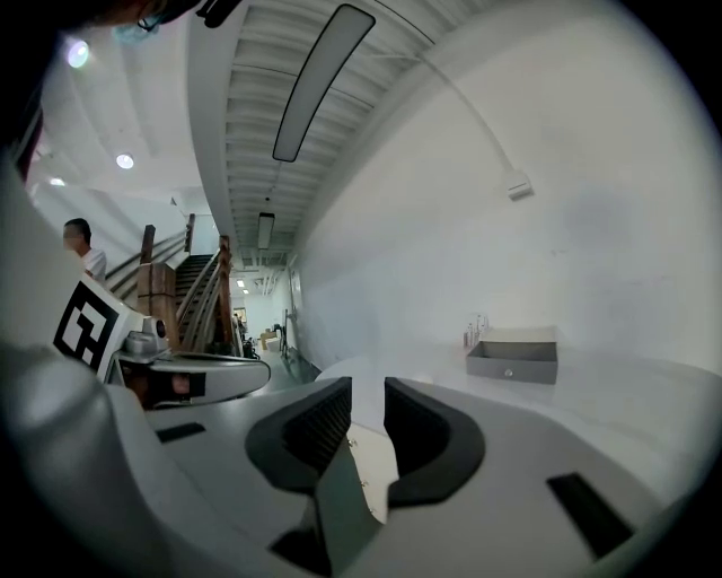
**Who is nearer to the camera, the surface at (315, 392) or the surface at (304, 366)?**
Going with the surface at (315, 392).

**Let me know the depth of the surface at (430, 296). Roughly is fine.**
Close to 80 cm.

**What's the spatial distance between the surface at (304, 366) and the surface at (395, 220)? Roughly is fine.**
roughly 270 cm

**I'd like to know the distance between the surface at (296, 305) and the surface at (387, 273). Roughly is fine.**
Roughly 255 cm in a straight line.

